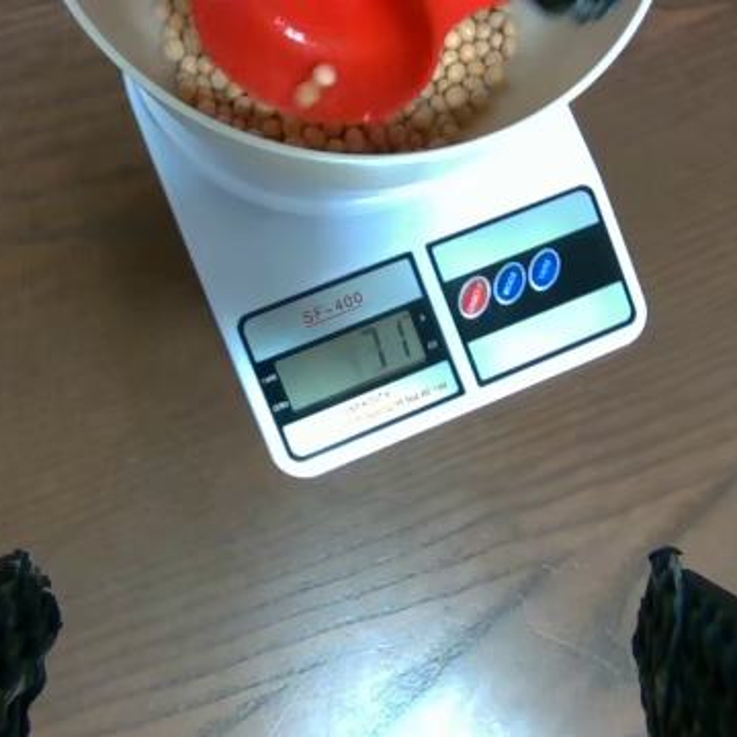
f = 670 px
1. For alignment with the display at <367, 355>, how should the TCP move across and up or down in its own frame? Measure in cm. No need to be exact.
Right by 1 cm and down by 3 cm.
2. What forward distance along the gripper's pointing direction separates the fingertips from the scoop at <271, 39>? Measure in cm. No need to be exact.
Around 15 cm.
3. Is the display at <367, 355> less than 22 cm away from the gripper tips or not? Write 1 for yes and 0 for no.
1
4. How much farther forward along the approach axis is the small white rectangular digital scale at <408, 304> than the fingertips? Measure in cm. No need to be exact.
Around 16 cm.
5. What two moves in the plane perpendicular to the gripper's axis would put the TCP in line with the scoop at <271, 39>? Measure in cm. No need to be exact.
Left by 2 cm and up by 7 cm.
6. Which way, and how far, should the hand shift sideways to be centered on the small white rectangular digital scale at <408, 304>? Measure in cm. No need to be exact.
Right by 2 cm.
